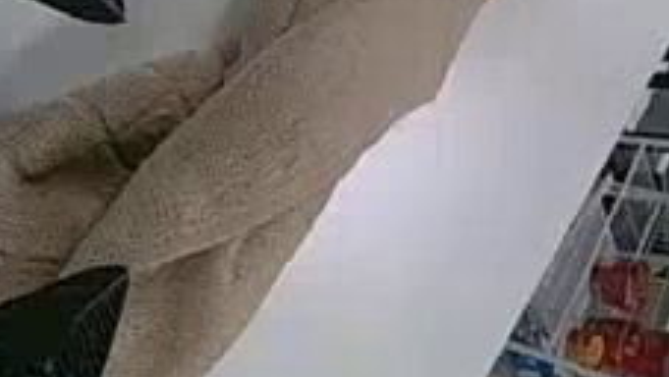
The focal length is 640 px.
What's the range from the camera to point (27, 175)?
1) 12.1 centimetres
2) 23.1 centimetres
2)

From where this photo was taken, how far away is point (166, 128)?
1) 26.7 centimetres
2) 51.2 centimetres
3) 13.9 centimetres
1)

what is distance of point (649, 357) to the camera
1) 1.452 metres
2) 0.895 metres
1)

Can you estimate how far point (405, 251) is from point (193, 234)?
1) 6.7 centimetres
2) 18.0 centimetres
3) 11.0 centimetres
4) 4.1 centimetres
2)

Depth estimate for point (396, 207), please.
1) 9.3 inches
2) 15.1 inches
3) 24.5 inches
2)

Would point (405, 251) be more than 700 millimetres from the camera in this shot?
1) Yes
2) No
2)

